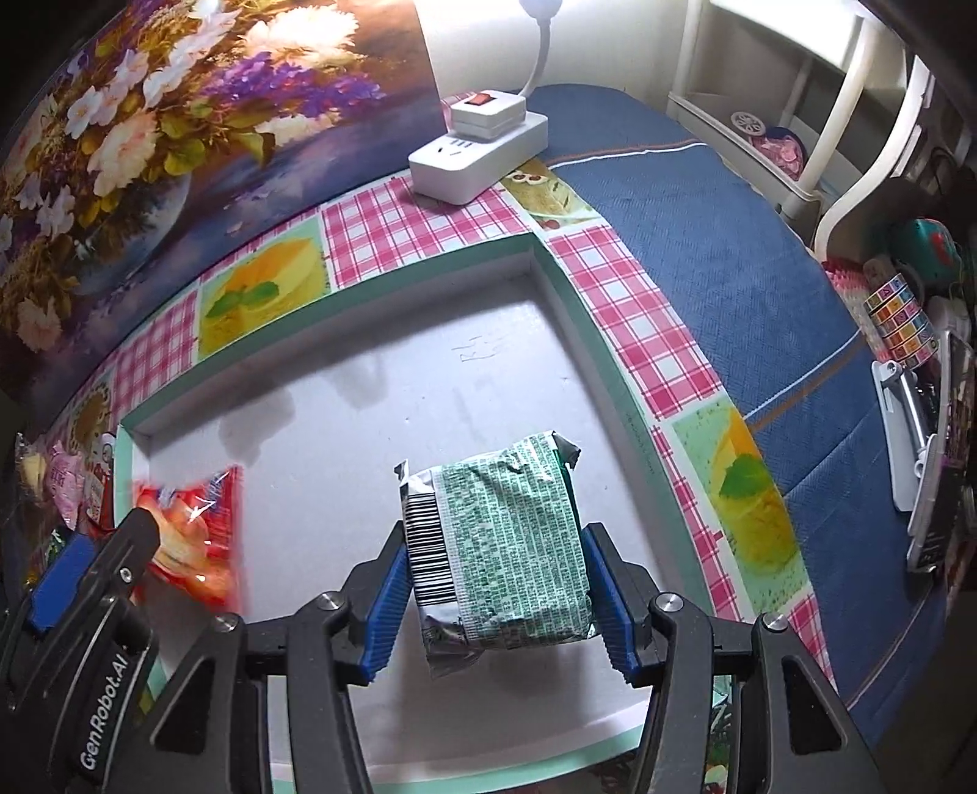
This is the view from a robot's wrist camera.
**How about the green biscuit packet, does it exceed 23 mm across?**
yes

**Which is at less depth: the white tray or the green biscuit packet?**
green biscuit packet

